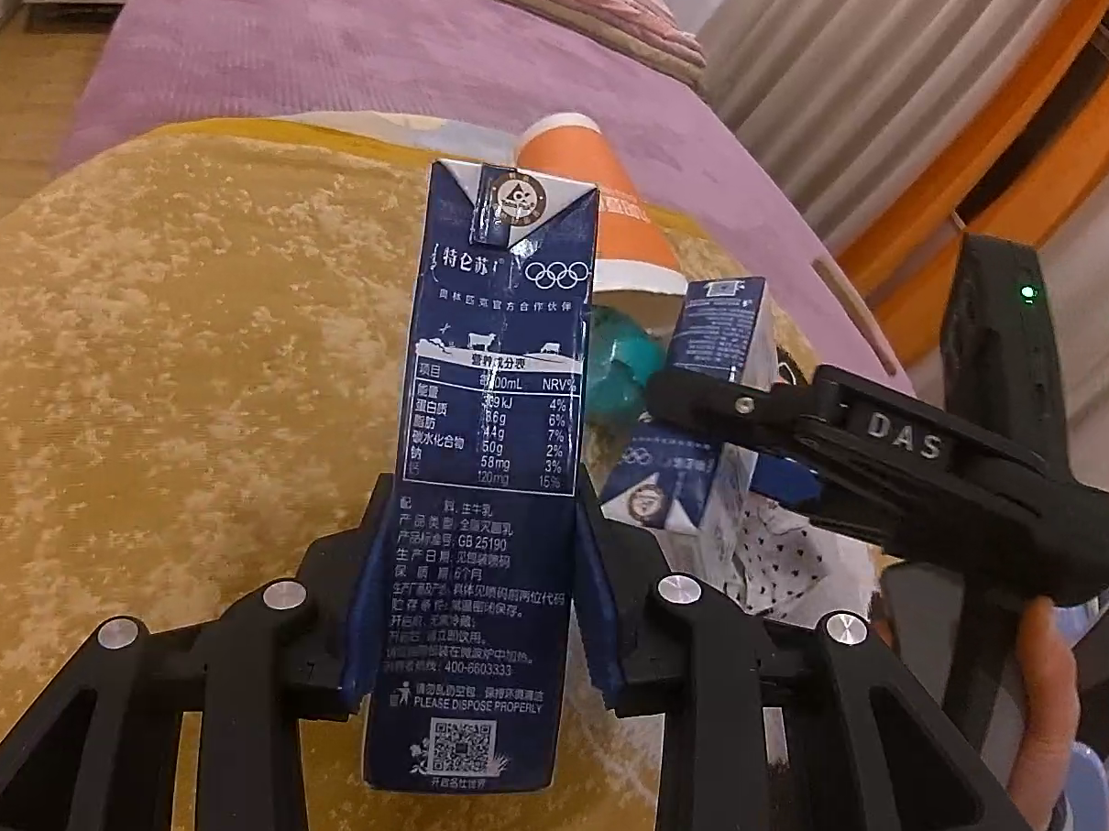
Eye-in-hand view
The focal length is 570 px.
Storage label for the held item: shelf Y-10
**Question:** Give the depth of the purple bed at x=321, y=35 relative to the camera.
**Answer:** 742 mm.

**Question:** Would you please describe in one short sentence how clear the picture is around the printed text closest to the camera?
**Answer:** The nearest printed text is mostly readable, though a little soft and affected by glare in places.

**Question:** Find the true width of the dark blue milk carton at x=495, y=438.
**Answer:** 32 mm.

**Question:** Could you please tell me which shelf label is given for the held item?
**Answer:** Shelf Y-10

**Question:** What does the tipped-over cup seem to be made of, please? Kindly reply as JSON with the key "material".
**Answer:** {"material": "paper"}

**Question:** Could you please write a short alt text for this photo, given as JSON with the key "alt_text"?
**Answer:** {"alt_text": "A black gripper holds a dark blue carton over a mottled yellow surface, with an orange and white cup and other items behind it."}

